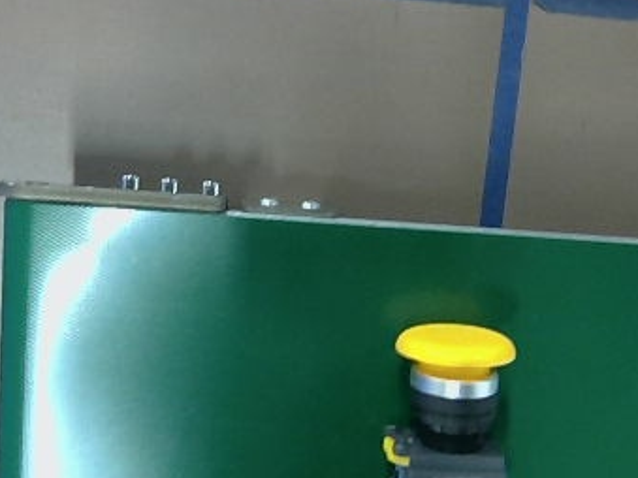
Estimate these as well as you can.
Ignore everything else; how wide is the yellow button? I need it in cm. Leave out the unit.
2
How long is the yellow button, measured along its longest visible side? I need it in cm. Leave out the unit.
4
Tell me the distance from the viewpoint to the yellow button. I need it in cm. Leave out the unit.
30
